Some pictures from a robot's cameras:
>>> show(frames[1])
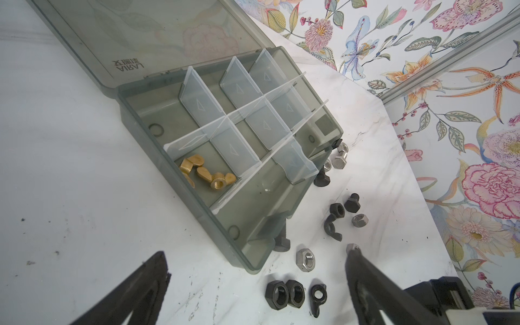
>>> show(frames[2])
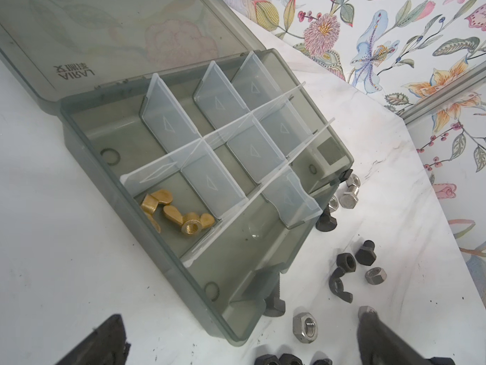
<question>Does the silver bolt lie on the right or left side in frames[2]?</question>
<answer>right</answer>
